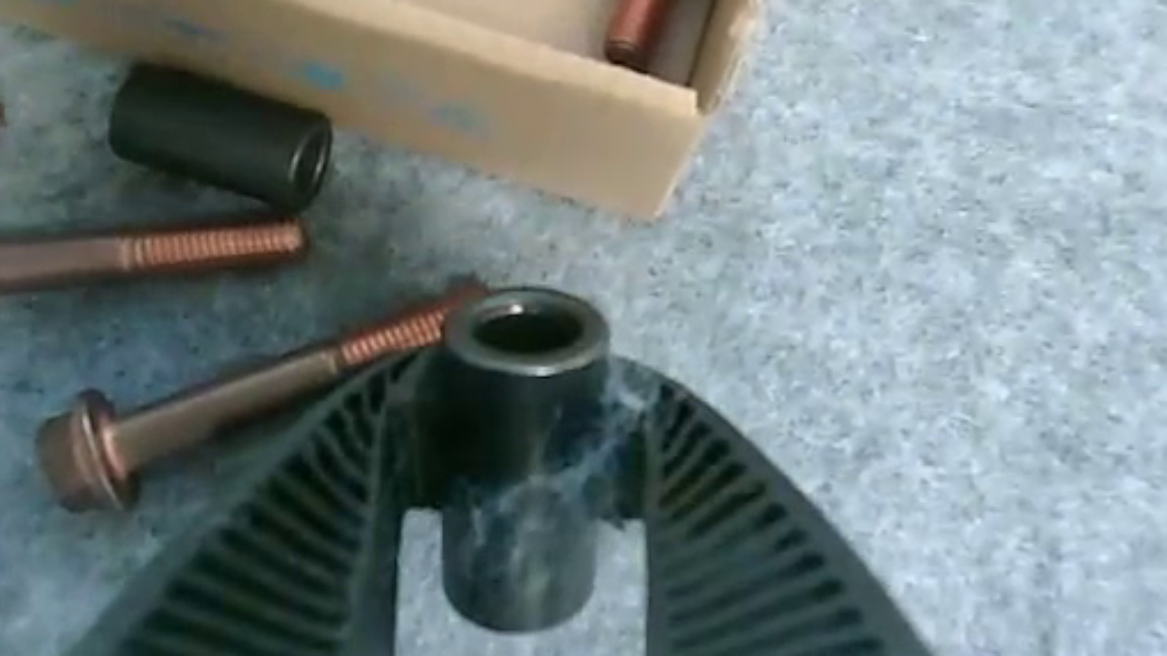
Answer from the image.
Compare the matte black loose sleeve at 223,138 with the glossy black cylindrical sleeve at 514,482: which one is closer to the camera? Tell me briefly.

The glossy black cylindrical sleeve, I think.

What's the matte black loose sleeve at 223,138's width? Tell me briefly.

Something like 0.018 metres.

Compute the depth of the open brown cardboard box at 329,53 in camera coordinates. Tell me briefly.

0.163 metres from the camera.

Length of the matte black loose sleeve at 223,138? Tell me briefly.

Maybe 0.038 metres.

